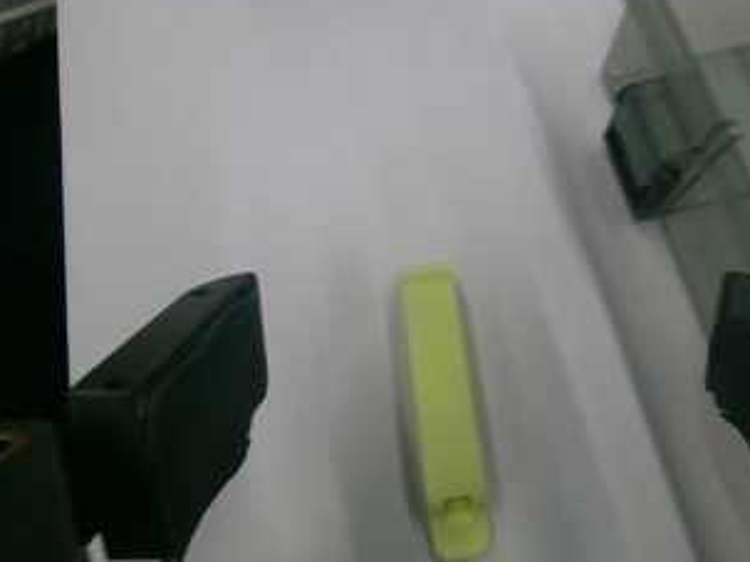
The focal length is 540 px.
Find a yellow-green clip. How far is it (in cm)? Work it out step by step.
Location: (446, 419)
Endpoints: (415, 416), (474, 409)
Size in pixels = √((474 - 415)² + (416 - 409)²) = 59 px
Real size ≈ 1.4 cm
Depth = focal length × real size / size in pixels = 540 × 1.4 / 59 = 12.8 cm
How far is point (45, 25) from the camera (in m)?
0.251
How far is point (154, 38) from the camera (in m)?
0.168
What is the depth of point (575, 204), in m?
0.149
